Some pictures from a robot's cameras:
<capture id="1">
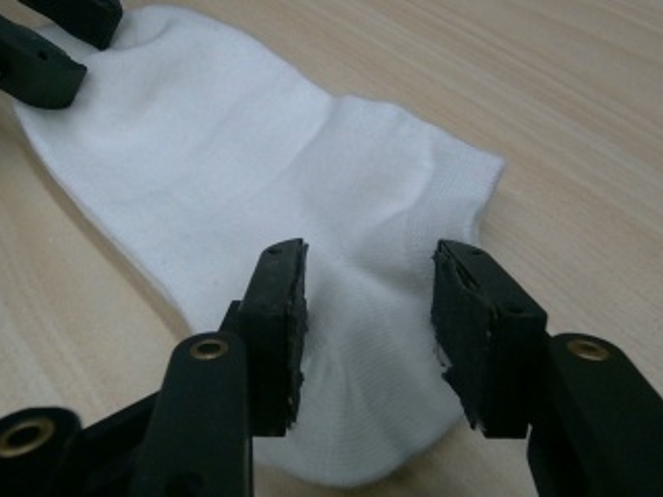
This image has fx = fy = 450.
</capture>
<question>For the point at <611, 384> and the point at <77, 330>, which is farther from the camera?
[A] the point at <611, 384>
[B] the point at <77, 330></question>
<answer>[B] the point at <77, 330></answer>
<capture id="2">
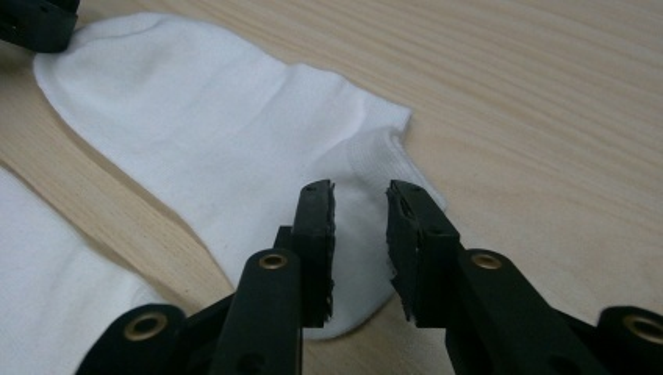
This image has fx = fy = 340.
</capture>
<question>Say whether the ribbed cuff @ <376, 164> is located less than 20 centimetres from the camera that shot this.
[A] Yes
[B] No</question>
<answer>[A] Yes</answer>
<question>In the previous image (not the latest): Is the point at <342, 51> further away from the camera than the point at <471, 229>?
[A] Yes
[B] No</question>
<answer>[A] Yes</answer>
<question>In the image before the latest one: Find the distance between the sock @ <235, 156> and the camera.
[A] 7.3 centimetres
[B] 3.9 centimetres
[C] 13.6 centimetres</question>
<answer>[C] 13.6 centimetres</answer>
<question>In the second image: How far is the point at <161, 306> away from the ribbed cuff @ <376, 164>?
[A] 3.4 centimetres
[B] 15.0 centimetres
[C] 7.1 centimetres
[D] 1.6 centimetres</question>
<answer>[C] 7.1 centimetres</answer>
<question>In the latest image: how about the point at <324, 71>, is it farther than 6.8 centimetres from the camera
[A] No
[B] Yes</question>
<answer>[B] Yes</answer>
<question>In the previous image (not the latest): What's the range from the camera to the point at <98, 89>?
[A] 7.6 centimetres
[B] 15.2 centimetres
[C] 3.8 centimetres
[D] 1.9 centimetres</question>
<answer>[B] 15.2 centimetres</answer>
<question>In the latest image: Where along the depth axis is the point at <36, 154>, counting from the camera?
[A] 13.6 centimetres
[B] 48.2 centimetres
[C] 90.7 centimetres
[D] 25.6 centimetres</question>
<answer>[A] 13.6 centimetres</answer>
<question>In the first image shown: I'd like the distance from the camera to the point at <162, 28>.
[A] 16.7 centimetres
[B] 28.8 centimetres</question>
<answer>[A] 16.7 centimetres</answer>
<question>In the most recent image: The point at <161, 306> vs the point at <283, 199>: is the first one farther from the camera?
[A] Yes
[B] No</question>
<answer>[B] No</answer>
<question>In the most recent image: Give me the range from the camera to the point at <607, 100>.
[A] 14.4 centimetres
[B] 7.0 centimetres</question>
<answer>[A] 14.4 centimetres</answer>
